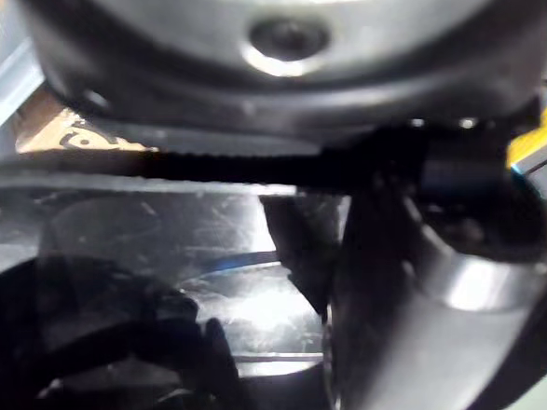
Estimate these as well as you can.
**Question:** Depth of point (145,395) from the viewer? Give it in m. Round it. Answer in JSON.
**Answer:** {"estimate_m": 0.09}

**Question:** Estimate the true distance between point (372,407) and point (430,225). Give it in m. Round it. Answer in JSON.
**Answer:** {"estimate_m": 0.04}

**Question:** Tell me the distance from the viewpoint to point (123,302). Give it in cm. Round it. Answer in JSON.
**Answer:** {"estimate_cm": 10}

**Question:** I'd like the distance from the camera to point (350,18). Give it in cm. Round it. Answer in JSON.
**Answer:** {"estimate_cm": 4}

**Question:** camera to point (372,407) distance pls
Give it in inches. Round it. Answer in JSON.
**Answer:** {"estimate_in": 2}

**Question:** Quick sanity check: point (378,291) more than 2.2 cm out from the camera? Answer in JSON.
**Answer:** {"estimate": true}

